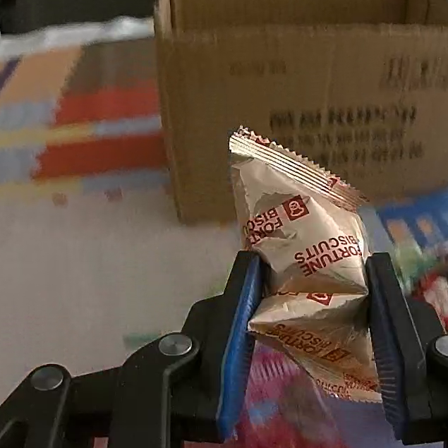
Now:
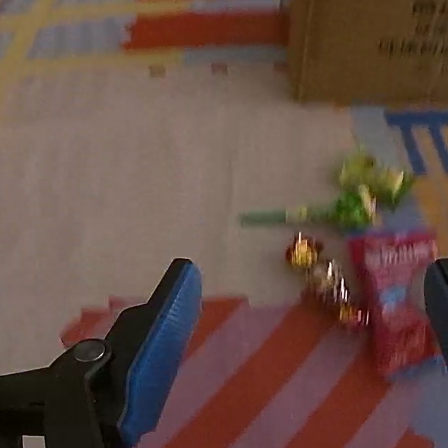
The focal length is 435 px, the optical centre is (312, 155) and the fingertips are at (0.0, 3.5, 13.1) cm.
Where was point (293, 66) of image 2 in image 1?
[173, 191]
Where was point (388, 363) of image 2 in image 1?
out of view
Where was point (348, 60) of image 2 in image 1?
[218, 181]
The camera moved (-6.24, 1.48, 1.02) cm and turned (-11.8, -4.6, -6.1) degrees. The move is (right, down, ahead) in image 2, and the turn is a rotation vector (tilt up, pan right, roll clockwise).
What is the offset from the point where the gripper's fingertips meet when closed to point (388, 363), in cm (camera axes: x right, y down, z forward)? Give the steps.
Same point in image 1: out of view, so can't triangulate
Estimated depth ≈ 19.1 cm
Right of the camera ≈ 3.7 cm
Down from the camera ≈ 10.1 cm
From the fingertips = (right, down, depth) - fingertips = (3.7, 10.1, 19.1) - (0.0, 3.5, 13.1) = (3.7, 6.6, 6.0) cm
Is that point where the fingertips would close? no
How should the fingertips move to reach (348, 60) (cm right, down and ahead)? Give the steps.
Same point in image 1: (218, 181)
Lens distortion: small
Without the rotation = (218, 181) rotated by (11.8, 4.6, 6.1) degrees = (256, 83)
Parallax in x = 256 - 348 = -92 px
Pixels from centre = 256 - 312 = -56 px
Depth = (focal length · move right - pixels from centre · move ahead) / parallax = (435 · (-6.24) - (-56) · 1.02) / (-92) = (-2714.4 - (-57.12)) / (-92) = -2657.28 / (-92) = 28.9 cm
Right of the camera = (x - centre x) · depth / focal length = (348 - 312) · 28.9 / 435 = 2.4 cm
Down from the camera = (y - centre y) · depth / focal length = (60 - 155) · 28.9 / 435 = -6.3 cm
From the fingertips = (right, down, depth) - fingertips = (2.4, -6.3, 28.9) - (0.0, 3.5, 13.1) = (2.4, -9.8, 15.8) cm
Is that point where the fingertips would close? no
